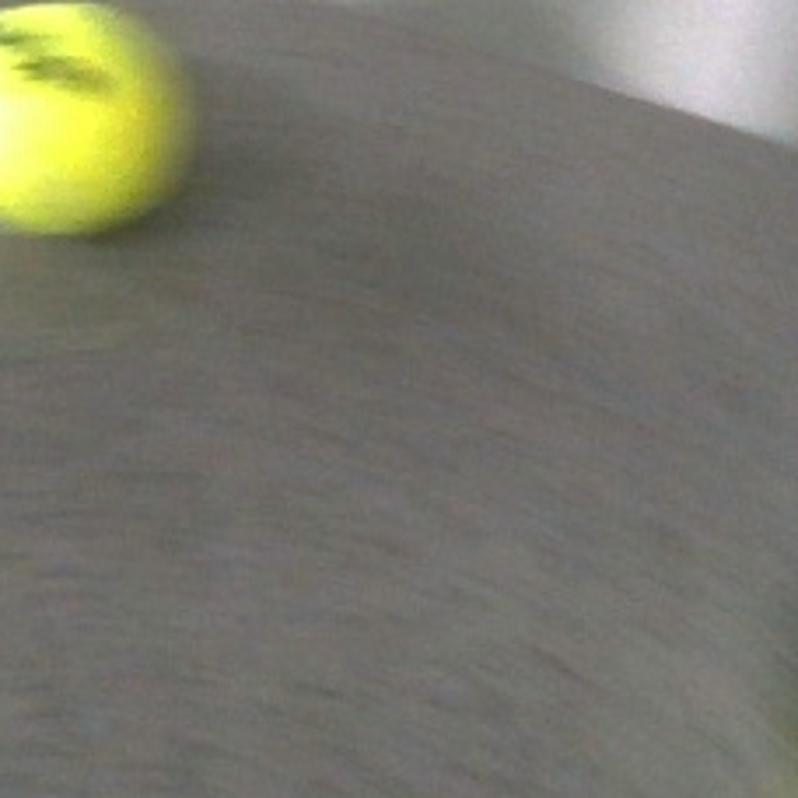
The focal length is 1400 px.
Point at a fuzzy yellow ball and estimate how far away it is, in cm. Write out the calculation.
Location: (54, 103)
Endpoints: (52, 5), (52, 232)
Size in the image = 232 - 5 = 227 px
Actual size ≈ 6.5 cm
Depth = focal length × actual size / size in the image = 1400 × 6.5 / 227 = 40.1 cm
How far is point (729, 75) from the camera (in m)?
0.46
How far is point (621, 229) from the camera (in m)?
0.44
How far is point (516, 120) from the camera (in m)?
0.47
